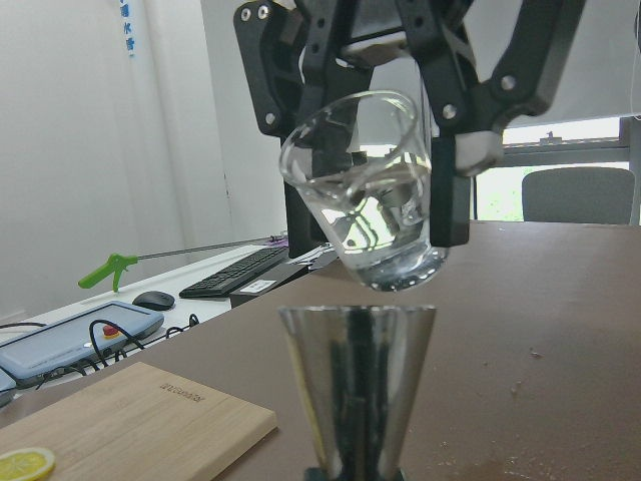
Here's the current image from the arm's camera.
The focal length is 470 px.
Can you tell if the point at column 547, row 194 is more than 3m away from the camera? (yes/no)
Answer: no
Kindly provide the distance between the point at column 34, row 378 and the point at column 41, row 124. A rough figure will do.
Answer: 2.0m
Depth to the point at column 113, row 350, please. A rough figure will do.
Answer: 0.9m
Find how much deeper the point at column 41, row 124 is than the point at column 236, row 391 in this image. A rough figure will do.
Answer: 1.8m
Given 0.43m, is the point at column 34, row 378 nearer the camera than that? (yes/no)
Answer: no
